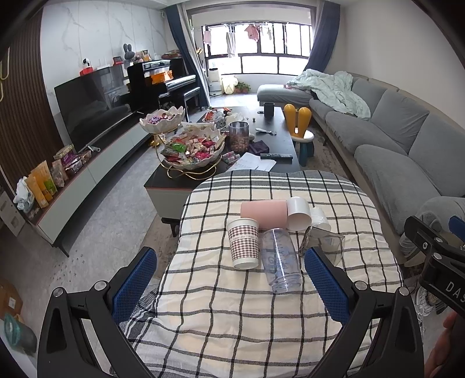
(1) Suppose the TV is rotated so it points at the pink cup at pixel 263,215. Does it then point right or left in the camera's view?
Solution: right
(2) Does the small translucent cup at pixel 320,218 fall short of being as close to the camera as the TV?
Solution: no
(3) Is it accurate to tell a viewer of this photo that the houndstooth paper cup at pixel 243,243 sits on the right side of the TV?
Solution: yes
(4) If this photo were flipped upside down, would the white cup at pixel 299,214 appear below the TV?
Solution: no
(5) Turn this picture through a full turn: is the small translucent cup at pixel 320,218 then on the right or left of it?
Solution: right
(6) Does the small translucent cup at pixel 320,218 appear somewhere other than left of the photo's centre?
Solution: yes
